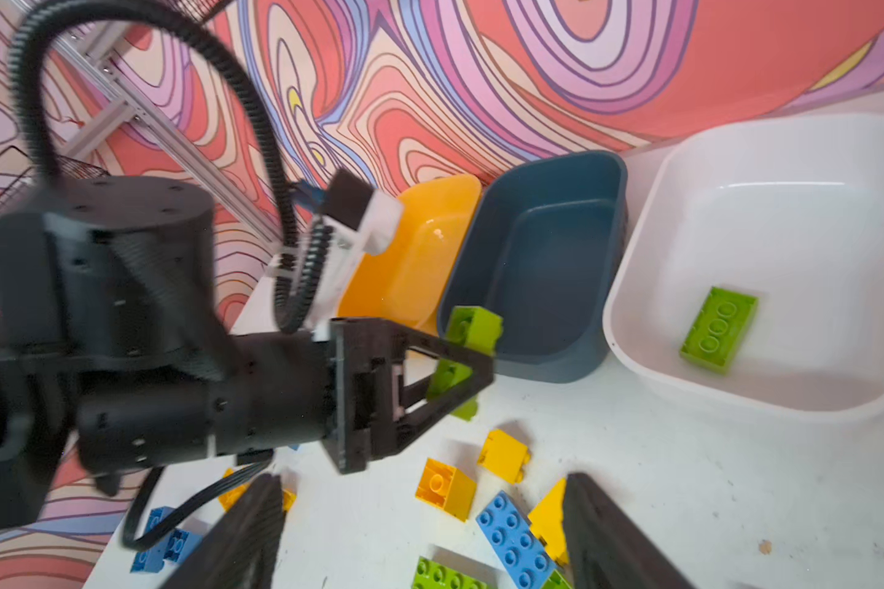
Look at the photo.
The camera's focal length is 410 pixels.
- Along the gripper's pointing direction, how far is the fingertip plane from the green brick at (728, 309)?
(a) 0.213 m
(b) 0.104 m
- a
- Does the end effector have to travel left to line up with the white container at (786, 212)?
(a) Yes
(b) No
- b
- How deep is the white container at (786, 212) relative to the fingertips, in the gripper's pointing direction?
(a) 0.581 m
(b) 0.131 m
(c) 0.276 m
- c
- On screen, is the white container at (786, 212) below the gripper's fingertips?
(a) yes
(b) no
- b
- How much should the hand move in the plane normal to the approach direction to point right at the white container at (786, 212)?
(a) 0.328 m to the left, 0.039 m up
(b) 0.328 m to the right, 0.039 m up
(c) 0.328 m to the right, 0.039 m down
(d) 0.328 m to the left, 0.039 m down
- c
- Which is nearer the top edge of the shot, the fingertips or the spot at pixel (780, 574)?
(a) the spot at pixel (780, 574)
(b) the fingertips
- b
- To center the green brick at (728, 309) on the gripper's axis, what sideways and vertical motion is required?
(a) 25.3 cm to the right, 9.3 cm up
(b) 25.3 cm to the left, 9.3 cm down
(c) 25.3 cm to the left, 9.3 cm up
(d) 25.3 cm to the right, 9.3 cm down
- d
